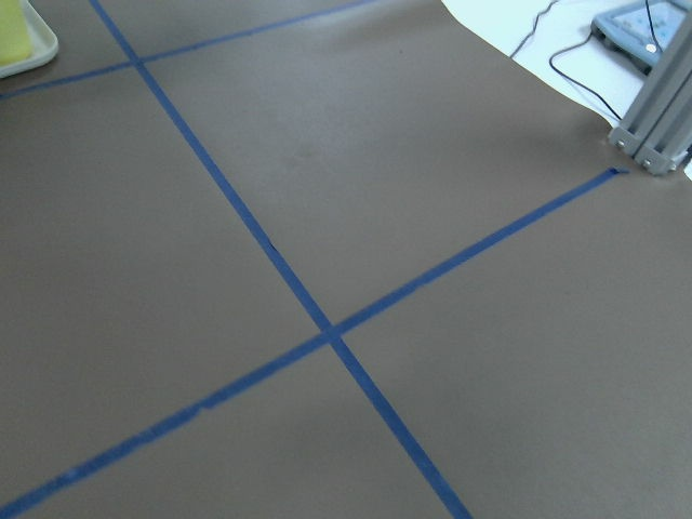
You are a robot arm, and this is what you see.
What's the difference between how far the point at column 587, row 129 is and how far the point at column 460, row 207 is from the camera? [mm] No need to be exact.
84 millimetres.

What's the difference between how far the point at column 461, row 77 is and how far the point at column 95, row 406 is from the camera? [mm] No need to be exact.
264 millimetres.

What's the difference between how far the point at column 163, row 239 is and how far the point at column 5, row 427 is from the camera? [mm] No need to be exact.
100 millimetres.

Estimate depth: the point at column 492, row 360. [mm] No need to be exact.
368 millimetres.

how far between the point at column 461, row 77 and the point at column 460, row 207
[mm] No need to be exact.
213 millimetres.

